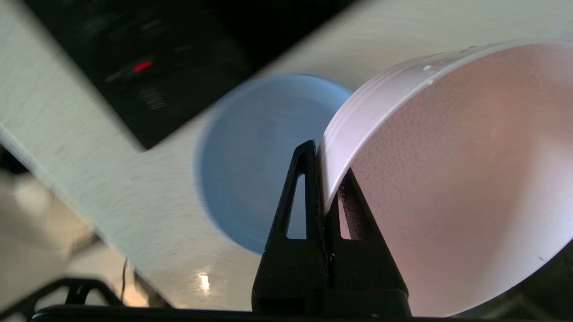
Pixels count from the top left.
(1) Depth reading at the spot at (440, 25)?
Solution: Close to 30.7cm.
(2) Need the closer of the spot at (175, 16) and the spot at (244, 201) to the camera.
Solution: It looks like the spot at (175, 16) is nearer.
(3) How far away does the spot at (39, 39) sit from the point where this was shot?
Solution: The camera is 26.8cm from the spot at (39, 39).
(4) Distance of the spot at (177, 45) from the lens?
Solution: About 28.2cm.
